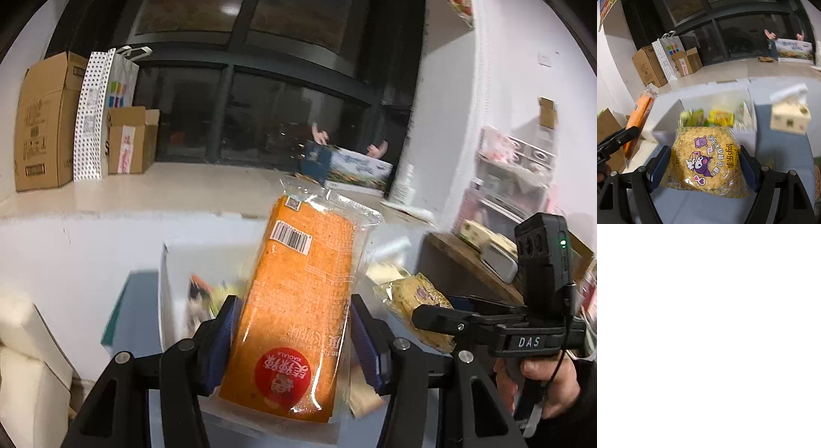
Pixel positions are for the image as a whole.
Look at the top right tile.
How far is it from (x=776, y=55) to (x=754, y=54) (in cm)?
28.2

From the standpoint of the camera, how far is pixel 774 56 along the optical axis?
574mm

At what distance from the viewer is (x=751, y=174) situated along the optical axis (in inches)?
2.60

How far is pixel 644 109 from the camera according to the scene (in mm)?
145

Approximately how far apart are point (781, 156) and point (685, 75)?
0.839 m

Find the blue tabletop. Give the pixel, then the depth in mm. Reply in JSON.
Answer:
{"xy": [782, 163], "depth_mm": 200}

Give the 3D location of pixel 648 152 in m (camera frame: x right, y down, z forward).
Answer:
(-0.517, 0.342, 0.756)

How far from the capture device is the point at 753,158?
3.27 inches

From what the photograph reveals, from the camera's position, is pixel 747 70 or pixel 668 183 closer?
pixel 668 183

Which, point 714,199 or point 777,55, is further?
point 777,55

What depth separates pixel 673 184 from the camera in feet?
0.279

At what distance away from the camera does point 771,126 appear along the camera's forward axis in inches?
11.54

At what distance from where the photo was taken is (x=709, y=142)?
0.109 m

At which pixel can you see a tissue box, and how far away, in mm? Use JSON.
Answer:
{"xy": [790, 119], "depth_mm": 237}

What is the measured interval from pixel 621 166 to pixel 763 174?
40.63 inches

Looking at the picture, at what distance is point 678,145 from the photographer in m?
0.110

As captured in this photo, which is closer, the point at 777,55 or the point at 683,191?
the point at 683,191

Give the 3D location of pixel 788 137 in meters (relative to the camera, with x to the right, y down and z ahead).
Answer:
(0.247, 0.073, 0.252)

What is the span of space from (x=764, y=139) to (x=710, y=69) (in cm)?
60.9
